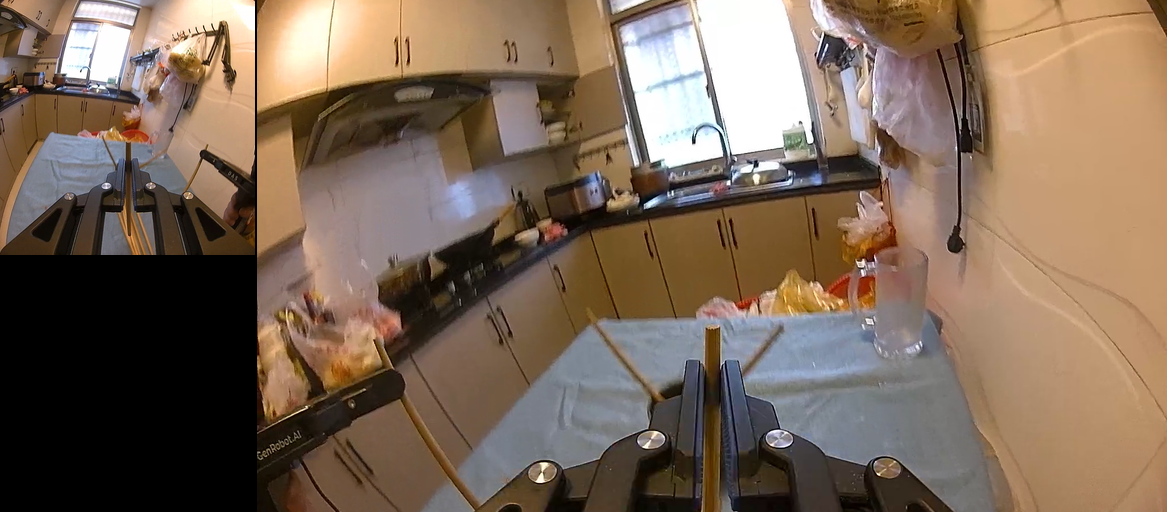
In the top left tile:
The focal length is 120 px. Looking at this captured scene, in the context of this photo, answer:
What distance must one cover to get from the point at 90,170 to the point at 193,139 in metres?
0.60

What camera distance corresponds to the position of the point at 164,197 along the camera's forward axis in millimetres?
65

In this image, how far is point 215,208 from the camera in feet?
1.25

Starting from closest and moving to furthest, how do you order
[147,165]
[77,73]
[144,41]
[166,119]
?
1. [147,165]
2. [166,119]
3. [144,41]
4. [77,73]

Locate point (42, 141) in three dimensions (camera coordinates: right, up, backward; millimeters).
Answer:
(-1318, -207, -1520)

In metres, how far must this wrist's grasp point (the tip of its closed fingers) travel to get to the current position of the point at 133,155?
0.51

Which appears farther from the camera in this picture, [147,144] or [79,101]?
[79,101]

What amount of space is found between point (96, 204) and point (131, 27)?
7.996 feet

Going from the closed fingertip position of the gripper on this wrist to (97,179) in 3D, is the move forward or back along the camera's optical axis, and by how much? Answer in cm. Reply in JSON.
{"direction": "forward", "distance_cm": 29.3}

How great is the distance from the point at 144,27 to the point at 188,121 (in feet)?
6.50

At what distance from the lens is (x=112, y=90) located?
1.98m

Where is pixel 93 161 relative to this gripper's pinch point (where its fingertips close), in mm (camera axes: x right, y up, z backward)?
(-153, -113, -376)

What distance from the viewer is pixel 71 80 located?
184.2 centimetres

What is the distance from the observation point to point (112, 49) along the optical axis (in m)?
1.79

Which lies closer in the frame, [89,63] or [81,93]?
[81,93]

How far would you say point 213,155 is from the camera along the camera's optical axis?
0.19 metres

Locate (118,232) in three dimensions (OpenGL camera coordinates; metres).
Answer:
(-0.026, -0.299, -0.245)

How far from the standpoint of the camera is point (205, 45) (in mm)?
523

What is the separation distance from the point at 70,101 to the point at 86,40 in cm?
122.7

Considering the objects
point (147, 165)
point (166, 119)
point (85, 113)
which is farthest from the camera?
point (85, 113)

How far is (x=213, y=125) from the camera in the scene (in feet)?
1.73

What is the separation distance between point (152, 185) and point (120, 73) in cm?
215.5

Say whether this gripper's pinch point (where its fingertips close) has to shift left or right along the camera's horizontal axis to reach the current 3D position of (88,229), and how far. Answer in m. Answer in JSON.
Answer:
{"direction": "left", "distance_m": 0.020}

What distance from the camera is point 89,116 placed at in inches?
60.80

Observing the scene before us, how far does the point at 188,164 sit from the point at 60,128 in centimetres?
158.2

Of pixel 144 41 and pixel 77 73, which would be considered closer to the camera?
pixel 144 41

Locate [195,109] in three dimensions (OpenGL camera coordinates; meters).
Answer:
(0.424, 0.113, -0.667)
